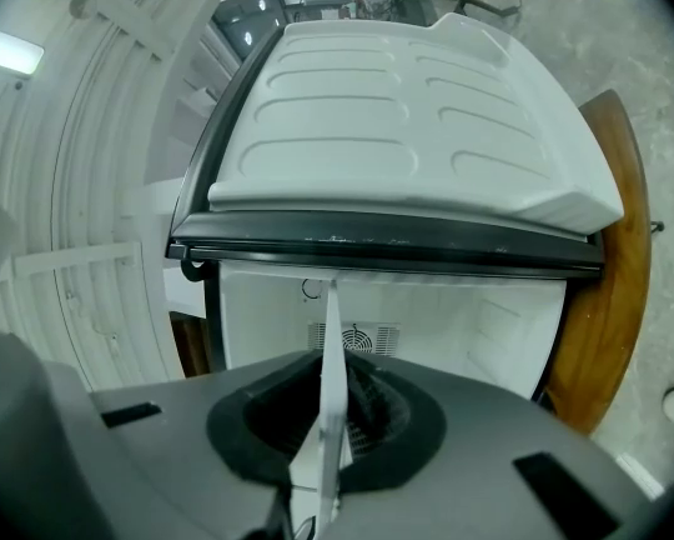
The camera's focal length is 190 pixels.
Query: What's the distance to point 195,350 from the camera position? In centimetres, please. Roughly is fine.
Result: About 181cm.
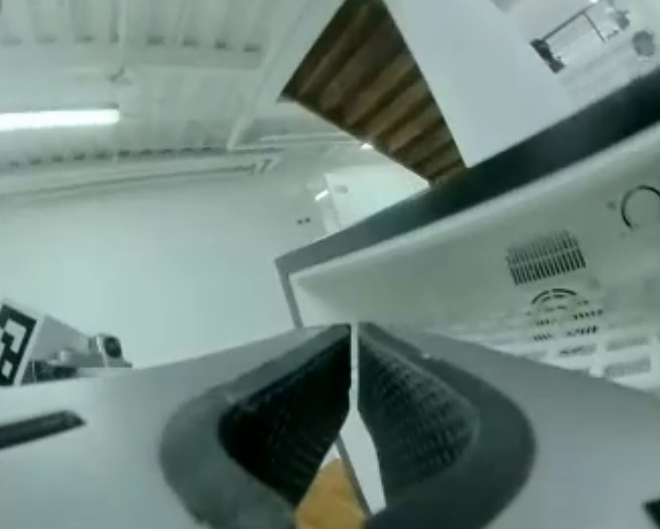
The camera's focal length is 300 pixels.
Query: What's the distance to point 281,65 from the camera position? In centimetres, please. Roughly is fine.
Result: About 193cm.
